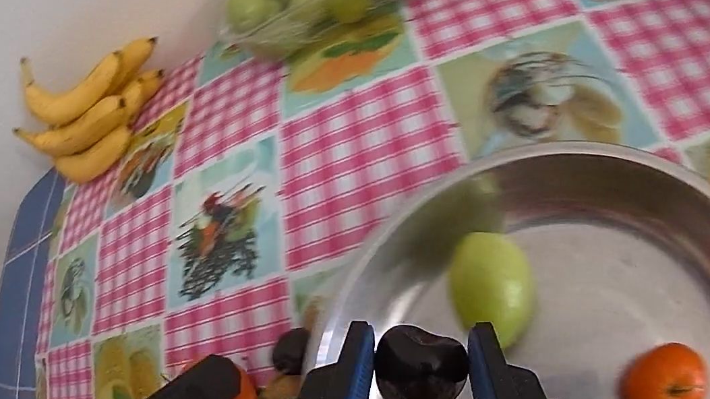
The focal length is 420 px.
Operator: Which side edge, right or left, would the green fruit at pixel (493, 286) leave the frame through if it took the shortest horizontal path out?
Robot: right
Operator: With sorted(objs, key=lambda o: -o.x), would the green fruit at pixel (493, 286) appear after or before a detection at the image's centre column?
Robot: before
